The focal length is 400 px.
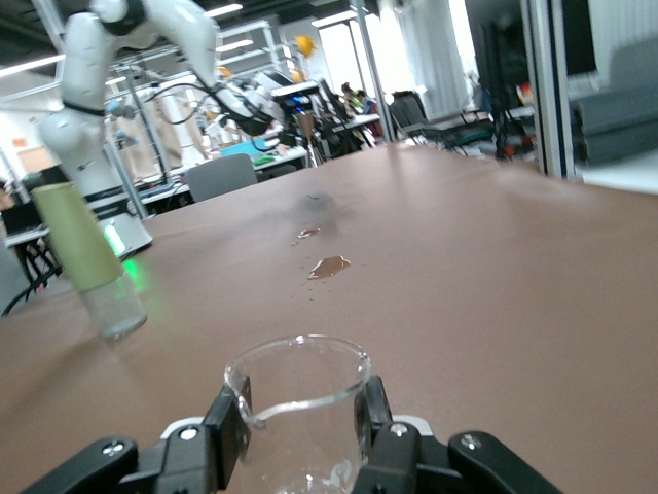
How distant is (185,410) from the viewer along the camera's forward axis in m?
0.39

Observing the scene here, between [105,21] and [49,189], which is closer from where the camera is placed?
[49,189]

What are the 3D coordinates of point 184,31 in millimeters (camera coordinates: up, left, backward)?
(497, 337, -902)

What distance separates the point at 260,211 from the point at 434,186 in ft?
1.76

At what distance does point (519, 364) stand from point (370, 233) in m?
0.43

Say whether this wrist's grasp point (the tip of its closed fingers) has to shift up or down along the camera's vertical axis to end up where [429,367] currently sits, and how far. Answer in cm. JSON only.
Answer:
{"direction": "down", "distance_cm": 4.4}

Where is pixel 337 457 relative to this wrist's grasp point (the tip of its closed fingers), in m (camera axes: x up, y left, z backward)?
(-0.008, -0.013, 0.035)

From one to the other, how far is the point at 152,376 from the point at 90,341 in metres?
0.23

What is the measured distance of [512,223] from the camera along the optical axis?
57.6 cm

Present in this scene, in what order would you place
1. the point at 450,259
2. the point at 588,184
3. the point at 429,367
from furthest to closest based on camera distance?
the point at 588,184, the point at 450,259, the point at 429,367

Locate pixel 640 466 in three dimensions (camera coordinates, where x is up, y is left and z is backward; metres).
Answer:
(-0.122, -0.172, -0.221)

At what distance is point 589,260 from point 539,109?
350mm

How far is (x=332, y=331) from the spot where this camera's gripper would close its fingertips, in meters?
0.28

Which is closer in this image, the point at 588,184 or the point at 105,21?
the point at 588,184

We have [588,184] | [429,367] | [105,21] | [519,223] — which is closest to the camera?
[429,367]

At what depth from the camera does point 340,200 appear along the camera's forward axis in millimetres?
1027

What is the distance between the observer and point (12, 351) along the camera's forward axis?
66.7cm

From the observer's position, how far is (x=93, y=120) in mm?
1014

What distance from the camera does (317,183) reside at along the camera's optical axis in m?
1.36

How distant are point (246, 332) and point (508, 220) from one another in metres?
0.41

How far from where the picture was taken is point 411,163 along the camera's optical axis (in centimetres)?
121.6

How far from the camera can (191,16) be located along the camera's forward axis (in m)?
0.90

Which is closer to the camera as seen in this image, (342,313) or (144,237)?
(342,313)

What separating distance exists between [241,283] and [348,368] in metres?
0.54

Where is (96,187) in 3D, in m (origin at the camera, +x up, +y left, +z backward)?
(0.161, 0.623, -1.045)

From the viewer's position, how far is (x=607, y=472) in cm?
22.2

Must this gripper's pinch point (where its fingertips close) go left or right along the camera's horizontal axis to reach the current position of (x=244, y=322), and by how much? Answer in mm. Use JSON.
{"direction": "left", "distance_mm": 106}
